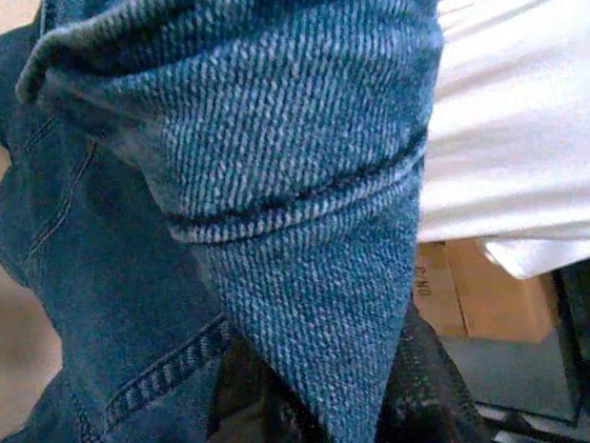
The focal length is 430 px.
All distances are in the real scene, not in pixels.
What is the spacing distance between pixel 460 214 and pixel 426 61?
0.614 metres

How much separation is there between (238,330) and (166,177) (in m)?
0.025

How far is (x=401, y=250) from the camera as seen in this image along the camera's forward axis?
0.062 meters

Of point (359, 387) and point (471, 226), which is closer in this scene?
point (359, 387)

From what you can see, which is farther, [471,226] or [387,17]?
[471,226]

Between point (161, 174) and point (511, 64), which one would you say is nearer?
point (161, 174)

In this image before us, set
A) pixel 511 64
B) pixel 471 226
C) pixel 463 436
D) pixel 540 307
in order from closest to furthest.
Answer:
pixel 463 436
pixel 511 64
pixel 471 226
pixel 540 307

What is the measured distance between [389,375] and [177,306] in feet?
0.264

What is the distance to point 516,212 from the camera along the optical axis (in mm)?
586

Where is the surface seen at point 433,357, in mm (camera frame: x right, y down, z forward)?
(20, 20, 61)

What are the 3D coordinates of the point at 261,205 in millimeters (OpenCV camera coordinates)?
(-5, -2, 56)

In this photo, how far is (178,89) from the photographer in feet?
0.185

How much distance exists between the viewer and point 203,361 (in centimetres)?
11.0

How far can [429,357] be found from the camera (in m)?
0.061

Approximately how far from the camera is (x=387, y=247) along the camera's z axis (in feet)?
0.199

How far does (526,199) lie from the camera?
0.572m

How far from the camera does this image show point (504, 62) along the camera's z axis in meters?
0.490

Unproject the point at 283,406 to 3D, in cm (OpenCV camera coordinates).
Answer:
(-0.2, 2.5, 5.6)

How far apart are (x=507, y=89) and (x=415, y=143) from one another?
52.2cm

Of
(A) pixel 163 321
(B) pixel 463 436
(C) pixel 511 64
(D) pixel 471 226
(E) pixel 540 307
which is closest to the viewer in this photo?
(B) pixel 463 436

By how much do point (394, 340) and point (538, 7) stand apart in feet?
1.707

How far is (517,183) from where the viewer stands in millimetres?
568

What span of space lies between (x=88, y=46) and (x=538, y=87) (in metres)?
0.545
